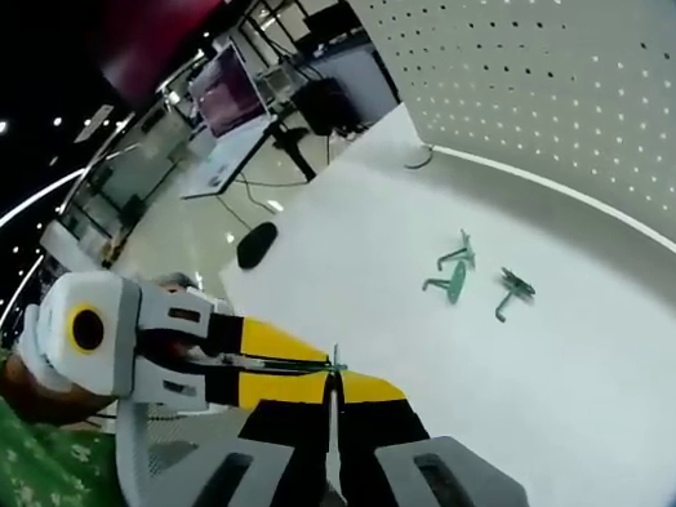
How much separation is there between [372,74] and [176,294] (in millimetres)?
2239

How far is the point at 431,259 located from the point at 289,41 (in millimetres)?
5568

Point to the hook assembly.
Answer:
(332, 367)

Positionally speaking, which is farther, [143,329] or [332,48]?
[332,48]

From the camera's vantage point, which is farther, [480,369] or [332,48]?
[332,48]

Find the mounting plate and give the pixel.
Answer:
[561, 70]

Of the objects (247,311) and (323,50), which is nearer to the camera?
(247,311)

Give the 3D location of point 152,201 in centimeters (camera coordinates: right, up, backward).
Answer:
(-426.3, 116.2, -515.2)

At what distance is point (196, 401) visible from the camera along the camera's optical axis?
0.123m

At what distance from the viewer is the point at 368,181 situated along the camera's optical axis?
455 millimetres

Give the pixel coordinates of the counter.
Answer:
(587, 352)

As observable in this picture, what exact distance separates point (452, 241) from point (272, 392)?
10.84 inches

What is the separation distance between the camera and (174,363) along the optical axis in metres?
0.137

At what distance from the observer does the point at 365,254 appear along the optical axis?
0.361 m

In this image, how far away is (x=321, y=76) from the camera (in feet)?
7.113

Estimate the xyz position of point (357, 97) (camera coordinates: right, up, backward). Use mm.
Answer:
(183, 1383, -2131)

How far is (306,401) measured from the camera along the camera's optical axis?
0.258 feet

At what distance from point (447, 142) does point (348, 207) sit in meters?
0.191

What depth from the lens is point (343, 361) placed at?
0.924 feet

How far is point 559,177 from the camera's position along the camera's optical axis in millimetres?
239
